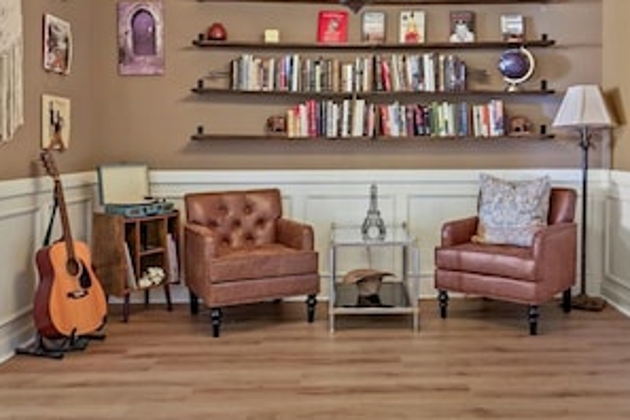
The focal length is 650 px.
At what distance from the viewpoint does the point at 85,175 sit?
4.56 metres

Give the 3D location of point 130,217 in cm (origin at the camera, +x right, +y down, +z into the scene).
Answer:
(-116, 4, 423)

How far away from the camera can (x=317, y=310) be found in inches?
176

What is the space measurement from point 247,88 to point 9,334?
2.14 meters

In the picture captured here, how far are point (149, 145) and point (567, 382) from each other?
3268 mm

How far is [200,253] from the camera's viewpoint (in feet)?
13.3

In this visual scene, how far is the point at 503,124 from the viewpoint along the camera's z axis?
4.55 metres

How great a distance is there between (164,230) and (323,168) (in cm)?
121

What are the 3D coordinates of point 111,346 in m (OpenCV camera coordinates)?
(-1.13, 0.76, 3.78)

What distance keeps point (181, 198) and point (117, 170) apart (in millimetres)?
507

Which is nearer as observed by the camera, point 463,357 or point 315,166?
point 463,357

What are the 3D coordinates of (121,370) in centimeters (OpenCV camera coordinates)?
(-96, 80, 339)

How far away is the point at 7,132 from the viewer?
3561mm

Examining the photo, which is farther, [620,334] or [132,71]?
[132,71]

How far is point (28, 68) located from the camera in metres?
3.83

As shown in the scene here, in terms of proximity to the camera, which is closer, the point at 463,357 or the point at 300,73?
the point at 463,357

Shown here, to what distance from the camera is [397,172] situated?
4.72 metres

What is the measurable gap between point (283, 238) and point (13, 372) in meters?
1.77

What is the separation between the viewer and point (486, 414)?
269cm

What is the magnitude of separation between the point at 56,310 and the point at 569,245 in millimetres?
3014

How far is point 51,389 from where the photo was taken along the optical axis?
3.15 m
